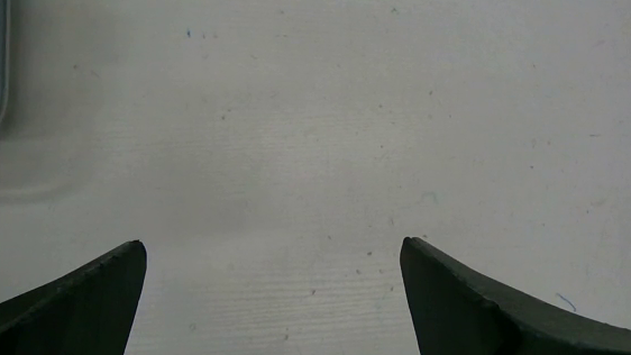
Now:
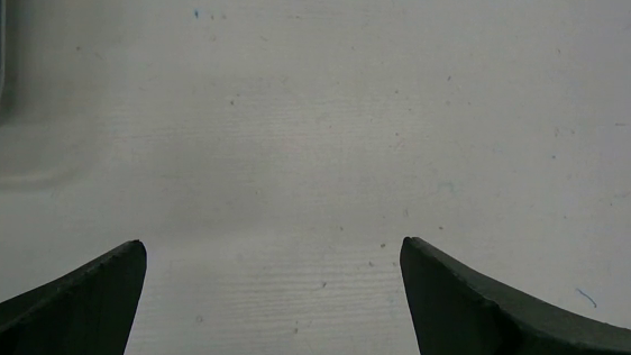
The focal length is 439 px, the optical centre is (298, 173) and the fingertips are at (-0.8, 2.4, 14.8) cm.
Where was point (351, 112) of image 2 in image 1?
[338, 126]
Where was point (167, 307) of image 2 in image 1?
[161, 315]
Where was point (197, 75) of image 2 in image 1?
[189, 92]
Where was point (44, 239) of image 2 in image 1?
[40, 251]
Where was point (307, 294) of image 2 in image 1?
[297, 302]
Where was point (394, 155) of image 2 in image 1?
[379, 166]
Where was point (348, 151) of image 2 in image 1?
[335, 163]
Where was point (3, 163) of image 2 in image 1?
[1, 177]
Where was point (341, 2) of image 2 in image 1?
[327, 22]
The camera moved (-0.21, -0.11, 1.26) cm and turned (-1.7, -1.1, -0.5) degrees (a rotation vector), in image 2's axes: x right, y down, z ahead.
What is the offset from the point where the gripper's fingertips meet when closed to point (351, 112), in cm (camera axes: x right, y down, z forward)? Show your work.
Same point in image 1: (338, 126)
Lens distortion: small
With the camera's turn undone = (338, 126) rotated by (1.7, 1.1, 0.5) degrees = (347, 113)
Disparity in x = 347 - 351 = -4 px, too small to triangulate
Estimated depth ~ 30.9 cm
Right of the camera = (x - centre x) * depth / focal length = (351 - 298) * 30.9 / 439 = 3.7 cm
Down from the camera = (y - centre y) * depth / focal length = (112 - 173) * 30.9 / 439 = -4.3 cm
Offset = (right, down, depth) - fingertips = (3.7, -4.3, 30.9) - (-0.8, 2.4, 14.8) = (4.5, -6.7, 16.1) cm
If I closed now, would that point be between the fingertips? no
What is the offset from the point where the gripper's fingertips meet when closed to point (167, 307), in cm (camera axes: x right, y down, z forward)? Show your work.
Same point in image 1: (161, 315)
Lens distortion: small
With the camera's turn undone = (161, 315) rotated by (1.7, 1.1, 0.5) degrees = (170, 299)
Disparity in y = 299 - 307 = -8 px, too small to triangulate
Estimated depth ~ 28.0 cm
Right of the camera = (x - centre x) * depth / focal length = (167 - 298) * 28.0 / 439 = -8.4 cm
Down from the camera = (y - centre y) * depth / focal length = (307 - 173) * 28.0 / 439 = 8.5 cm
Offset = (right, down, depth) - fingertips = (-8.4, 8.5, 28.0) - (-0.8, 2.4, 14.8) = (-7.6, 6.1, 13.2) cm
If I closed now, would that point be between the fingertips? no
